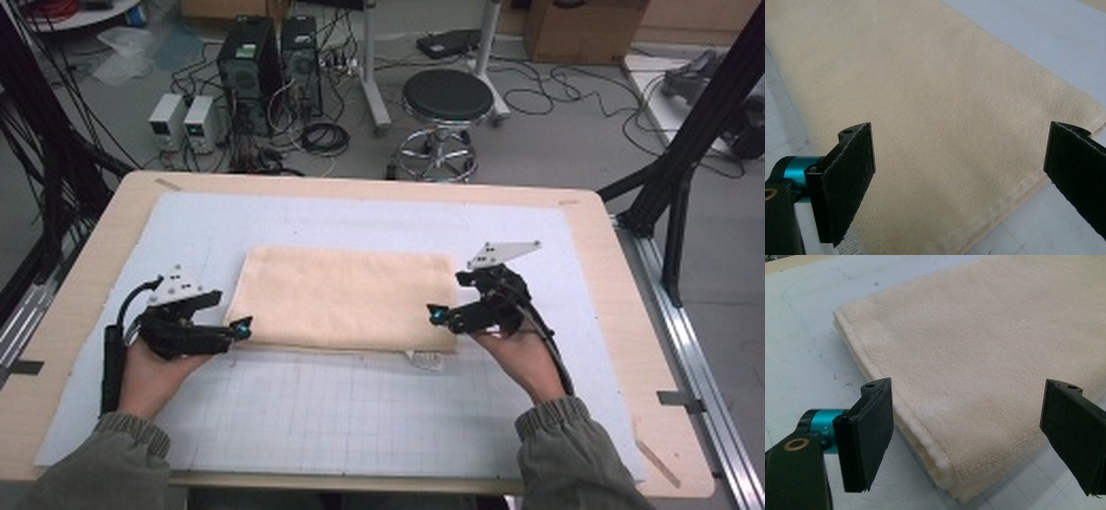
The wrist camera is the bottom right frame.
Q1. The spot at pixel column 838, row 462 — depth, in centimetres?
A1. Depth: 13.8 cm.

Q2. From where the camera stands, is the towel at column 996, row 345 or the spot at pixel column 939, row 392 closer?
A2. The spot at pixel column 939, row 392, it seems.

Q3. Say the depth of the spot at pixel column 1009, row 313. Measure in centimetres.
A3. Approximately 19.7 cm.

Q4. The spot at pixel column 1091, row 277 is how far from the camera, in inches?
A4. 9.1 in.

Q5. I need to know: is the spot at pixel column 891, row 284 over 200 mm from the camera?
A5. Yes.

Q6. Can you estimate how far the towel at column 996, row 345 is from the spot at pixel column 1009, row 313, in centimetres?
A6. That's roughly 4.4 cm.

